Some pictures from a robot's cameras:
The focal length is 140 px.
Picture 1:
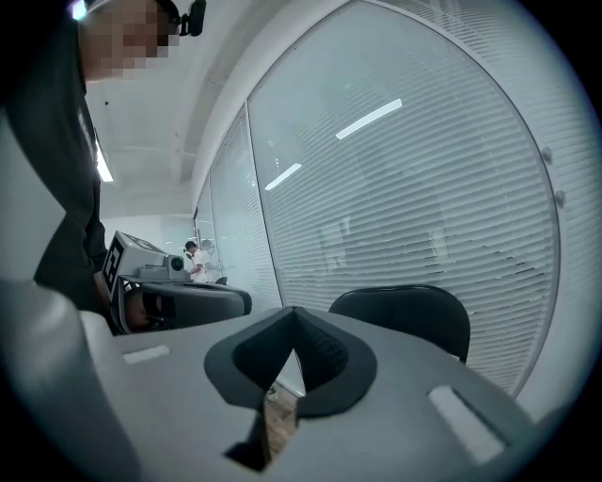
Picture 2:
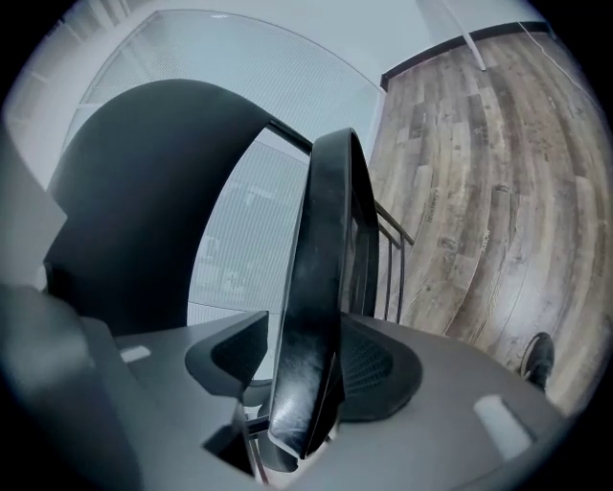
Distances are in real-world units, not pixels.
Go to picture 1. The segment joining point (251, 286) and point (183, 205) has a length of 3.370 m.
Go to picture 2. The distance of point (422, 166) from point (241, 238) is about 1.142 m.
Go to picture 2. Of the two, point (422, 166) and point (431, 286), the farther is point (422, 166).
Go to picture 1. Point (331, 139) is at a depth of 0.461 m.
